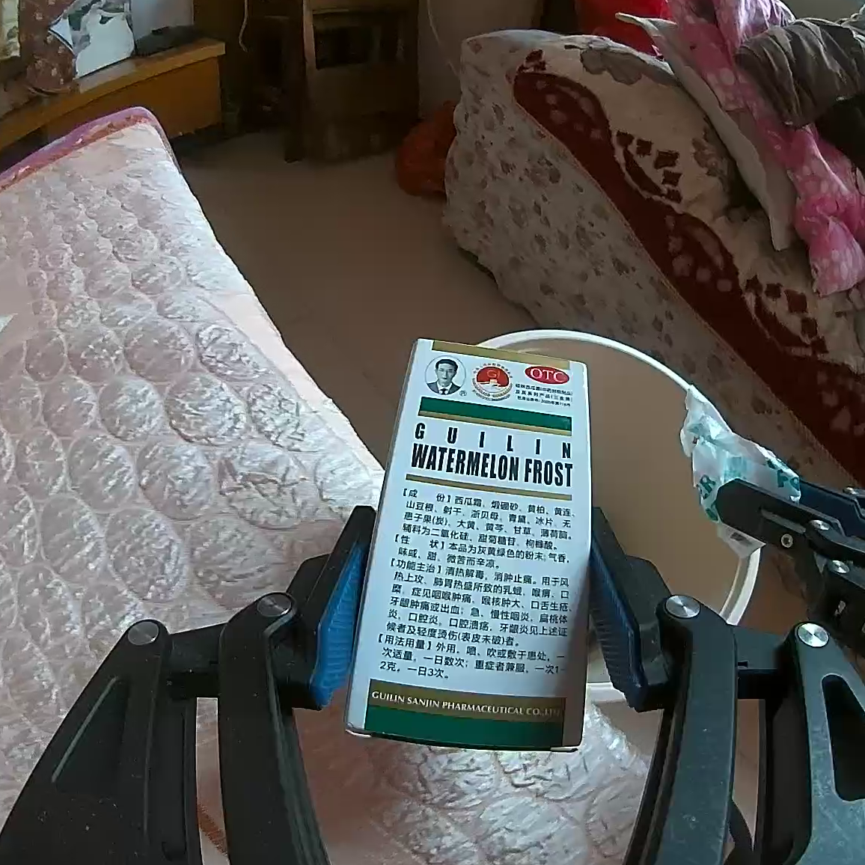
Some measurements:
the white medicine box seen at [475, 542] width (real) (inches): 1.9
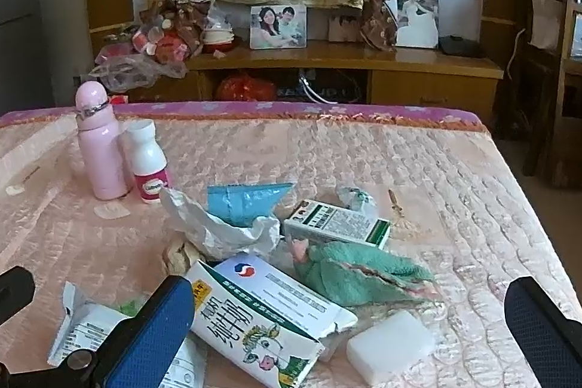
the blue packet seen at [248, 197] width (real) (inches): 1.5
